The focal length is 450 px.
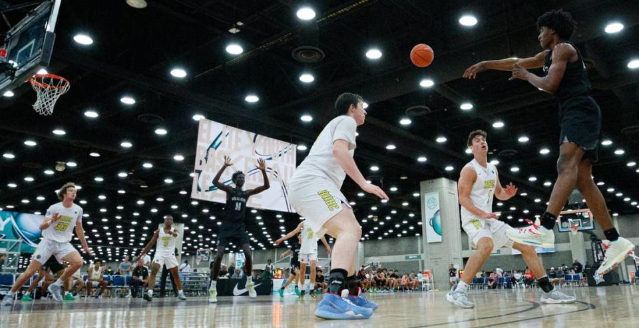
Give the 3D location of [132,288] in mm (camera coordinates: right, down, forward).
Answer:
(-6441, 4279, 15352)

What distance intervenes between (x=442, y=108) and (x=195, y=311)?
11445 mm

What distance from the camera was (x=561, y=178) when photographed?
323 cm

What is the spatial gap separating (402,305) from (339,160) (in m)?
2.69

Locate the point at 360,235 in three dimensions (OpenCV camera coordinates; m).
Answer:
(0.29, 0.50, 3.14)

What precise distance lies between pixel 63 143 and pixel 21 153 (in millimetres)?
2616

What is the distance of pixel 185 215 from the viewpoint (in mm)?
33906

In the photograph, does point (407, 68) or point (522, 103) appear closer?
point (407, 68)

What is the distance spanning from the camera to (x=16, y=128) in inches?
536

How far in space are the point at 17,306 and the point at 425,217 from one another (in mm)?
17054

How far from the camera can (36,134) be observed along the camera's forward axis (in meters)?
14.0

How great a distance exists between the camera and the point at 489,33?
950 centimetres

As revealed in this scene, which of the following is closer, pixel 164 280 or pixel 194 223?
pixel 164 280

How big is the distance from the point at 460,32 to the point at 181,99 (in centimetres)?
750

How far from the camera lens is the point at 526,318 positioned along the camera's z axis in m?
2.67

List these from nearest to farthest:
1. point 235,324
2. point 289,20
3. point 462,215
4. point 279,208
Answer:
point 235,324 < point 462,215 < point 289,20 < point 279,208

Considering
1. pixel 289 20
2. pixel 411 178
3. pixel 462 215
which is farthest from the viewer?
pixel 411 178

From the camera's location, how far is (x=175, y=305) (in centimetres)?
616

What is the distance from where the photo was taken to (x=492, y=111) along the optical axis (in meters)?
14.0

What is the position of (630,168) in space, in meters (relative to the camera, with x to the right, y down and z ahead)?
(15.14, 0.23, 21.73)

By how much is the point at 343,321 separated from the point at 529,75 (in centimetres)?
229

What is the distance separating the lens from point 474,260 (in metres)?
4.40

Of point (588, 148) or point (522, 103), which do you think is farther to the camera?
point (522, 103)
